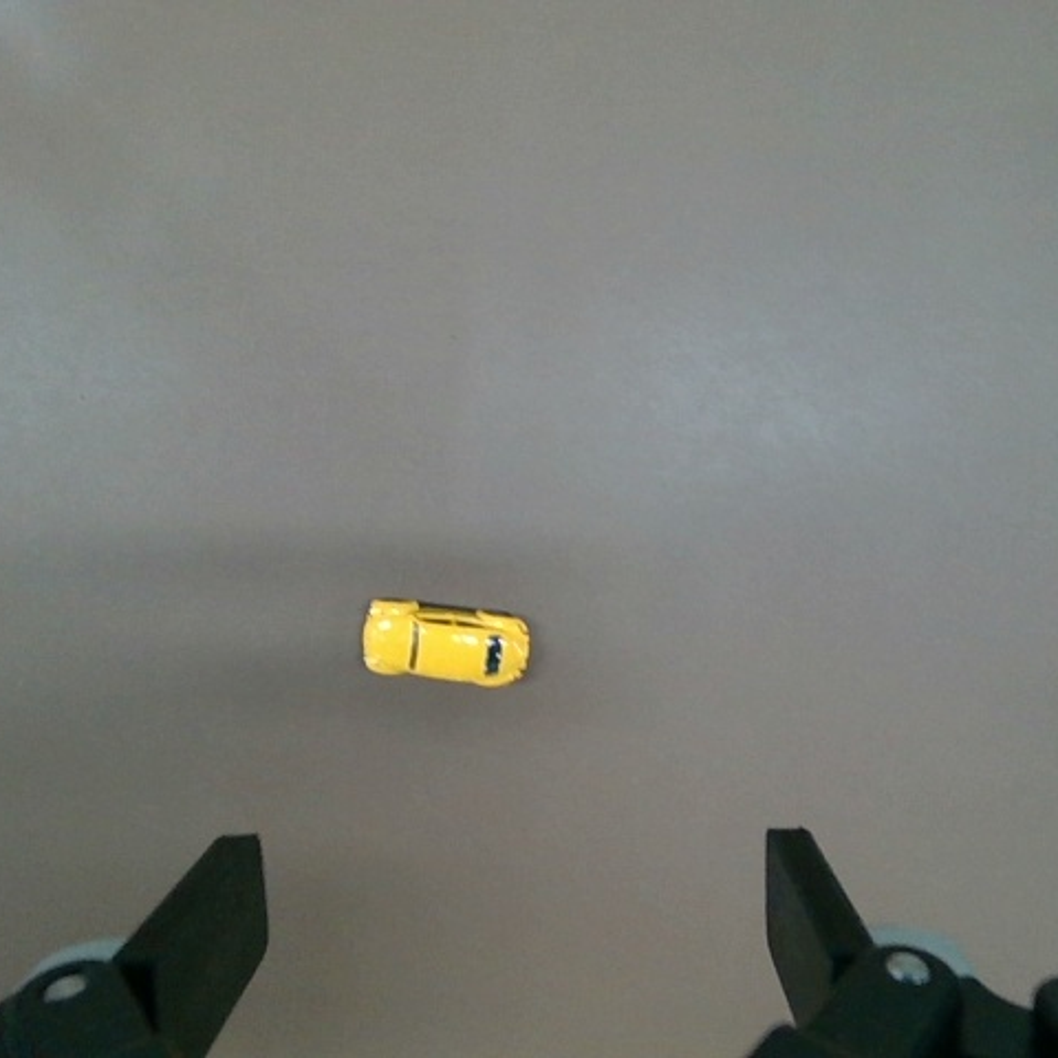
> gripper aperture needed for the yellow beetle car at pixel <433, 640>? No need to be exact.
Probably around 4 centimeters.
